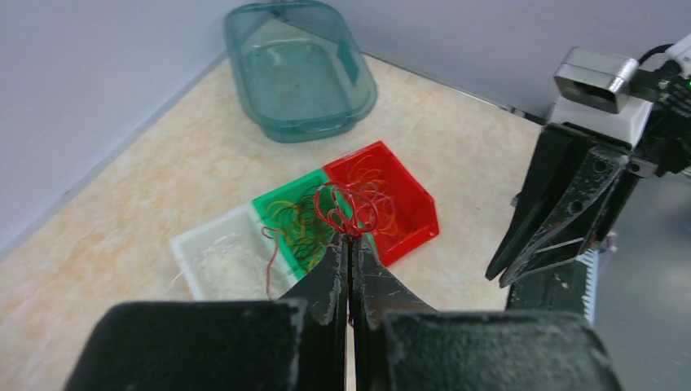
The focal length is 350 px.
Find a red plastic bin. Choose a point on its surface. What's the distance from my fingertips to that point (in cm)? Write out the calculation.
Where the fingertips would meet: pixel (351, 241), depth ≈ 14.9 cm
Red plastic bin: pixel (409, 226), depth ≈ 59.3 cm
Ahead = object depth - fingertip depth = 59.3 - 14.9 = 44.4 cm
Right of the fingertips ≈ 9.8 cm
Down from the fingertips ≈ 3.2 cm
Straight-line distance = sqrt(ahead^2 + right^2 + down^2) = sqrt(44.4^2 + 9.8^2 + 3.2^2) = 45.6 cm
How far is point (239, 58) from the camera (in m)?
0.70
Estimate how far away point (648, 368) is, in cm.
52.2
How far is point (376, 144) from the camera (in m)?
0.59
